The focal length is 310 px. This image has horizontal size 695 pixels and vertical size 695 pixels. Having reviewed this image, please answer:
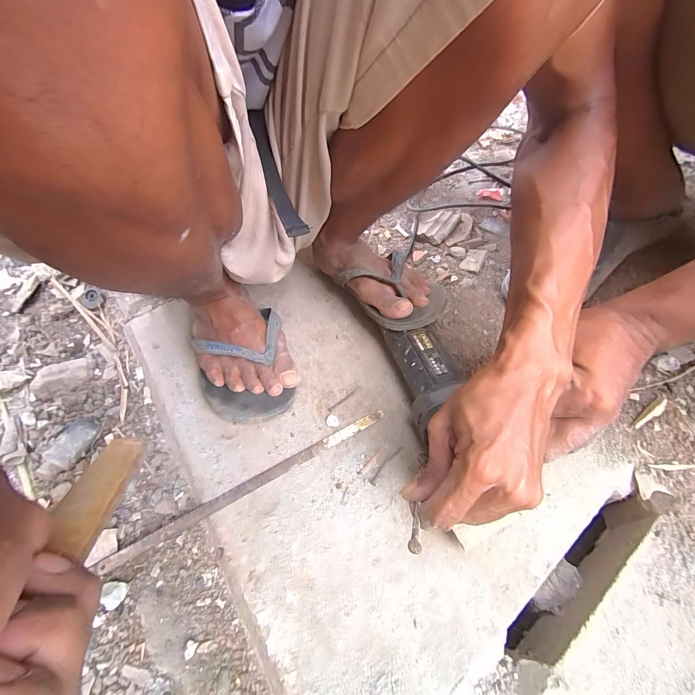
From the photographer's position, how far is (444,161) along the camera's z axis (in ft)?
0.73

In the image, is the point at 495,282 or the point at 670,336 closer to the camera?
the point at 670,336

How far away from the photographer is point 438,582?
0.27 metres

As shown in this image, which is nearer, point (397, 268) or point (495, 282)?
point (397, 268)

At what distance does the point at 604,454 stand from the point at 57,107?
0.45 m

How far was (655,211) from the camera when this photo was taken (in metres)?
0.40

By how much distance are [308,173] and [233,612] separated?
1.270 feet

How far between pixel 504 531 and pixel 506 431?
0.16m

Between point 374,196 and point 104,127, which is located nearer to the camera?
point 104,127

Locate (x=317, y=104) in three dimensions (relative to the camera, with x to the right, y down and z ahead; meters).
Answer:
(-0.019, -0.160, 0.205)

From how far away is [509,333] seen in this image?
0.23 meters

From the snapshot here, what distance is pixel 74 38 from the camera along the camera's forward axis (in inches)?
2.81

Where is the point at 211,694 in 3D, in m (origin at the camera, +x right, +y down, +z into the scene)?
(-0.105, 0.266, 0.239)

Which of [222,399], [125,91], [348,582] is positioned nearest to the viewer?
[125,91]

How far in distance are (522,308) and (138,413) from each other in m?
0.45

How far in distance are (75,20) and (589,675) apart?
16.78 inches

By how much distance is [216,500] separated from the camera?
12.38 inches

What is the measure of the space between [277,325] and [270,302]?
114mm

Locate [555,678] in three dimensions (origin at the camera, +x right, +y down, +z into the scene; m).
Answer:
(0.154, 0.246, 0.231)

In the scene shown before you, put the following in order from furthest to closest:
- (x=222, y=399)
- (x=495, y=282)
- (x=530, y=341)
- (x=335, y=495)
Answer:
1. (x=495, y=282)
2. (x=222, y=399)
3. (x=335, y=495)
4. (x=530, y=341)

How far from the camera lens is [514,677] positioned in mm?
237

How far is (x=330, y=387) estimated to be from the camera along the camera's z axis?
1.290 feet

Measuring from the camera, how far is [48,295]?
0.55 metres
